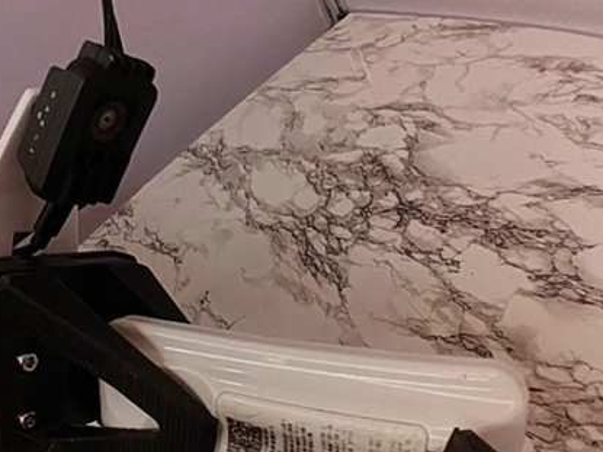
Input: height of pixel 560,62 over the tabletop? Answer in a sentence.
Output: It's 0 millimeters up.
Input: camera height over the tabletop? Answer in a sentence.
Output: It's 300 millimeters up.
